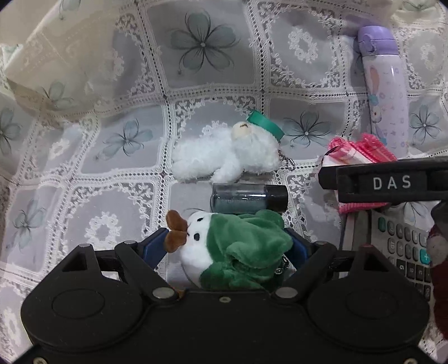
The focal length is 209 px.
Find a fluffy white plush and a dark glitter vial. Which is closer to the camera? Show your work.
Fluffy white plush: at (226, 153), depth ≈ 20.8 cm
Dark glitter vial: at (249, 197), depth ≈ 18.6 cm
Compare the depths: 18.6 < 20.8
Closer: dark glitter vial
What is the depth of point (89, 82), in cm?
21.7
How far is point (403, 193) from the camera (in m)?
0.073
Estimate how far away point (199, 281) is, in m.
0.119
